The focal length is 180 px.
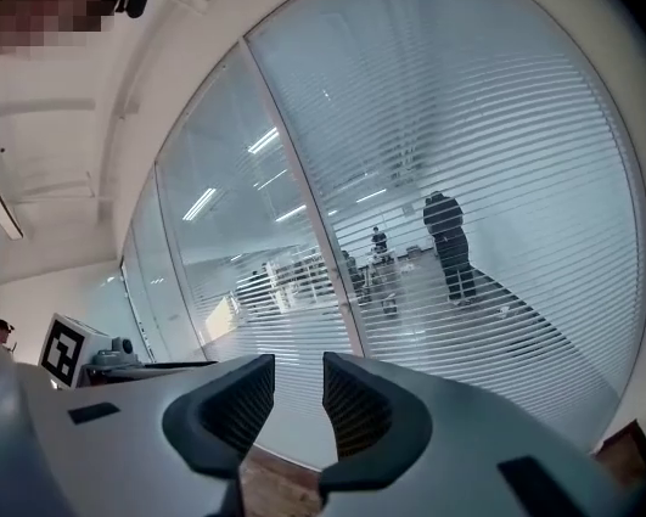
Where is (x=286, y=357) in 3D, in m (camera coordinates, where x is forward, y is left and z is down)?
(0.689, 0.143, 0.407)

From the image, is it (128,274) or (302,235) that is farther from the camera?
(128,274)

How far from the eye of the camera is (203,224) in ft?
2.606

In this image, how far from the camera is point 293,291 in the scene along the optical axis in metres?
0.625

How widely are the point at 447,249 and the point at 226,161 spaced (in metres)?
0.855

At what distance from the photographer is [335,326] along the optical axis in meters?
0.577

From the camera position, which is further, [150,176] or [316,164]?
[150,176]

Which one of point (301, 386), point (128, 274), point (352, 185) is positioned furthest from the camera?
point (128, 274)

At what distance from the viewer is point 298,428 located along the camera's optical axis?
743mm

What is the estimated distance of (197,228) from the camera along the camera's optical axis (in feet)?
2.705

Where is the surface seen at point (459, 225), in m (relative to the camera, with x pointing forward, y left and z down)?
(0.410, -0.337, -0.082)

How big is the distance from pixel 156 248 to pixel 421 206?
1.738 m

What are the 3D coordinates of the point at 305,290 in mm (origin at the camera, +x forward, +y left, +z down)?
(603, 56, 105)

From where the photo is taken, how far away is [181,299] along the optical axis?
103.0 cm

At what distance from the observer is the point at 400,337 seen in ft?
1.655

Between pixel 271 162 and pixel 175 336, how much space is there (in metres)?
1.647

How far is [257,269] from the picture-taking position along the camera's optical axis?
2.239ft

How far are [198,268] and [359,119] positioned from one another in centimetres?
99.2

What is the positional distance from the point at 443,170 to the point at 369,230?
0.806ft

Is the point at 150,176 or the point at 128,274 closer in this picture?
the point at 150,176

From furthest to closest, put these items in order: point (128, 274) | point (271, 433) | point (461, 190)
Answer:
point (128, 274)
point (271, 433)
point (461, 190)

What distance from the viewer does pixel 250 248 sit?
2.246 feet

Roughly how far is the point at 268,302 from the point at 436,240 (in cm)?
59.7
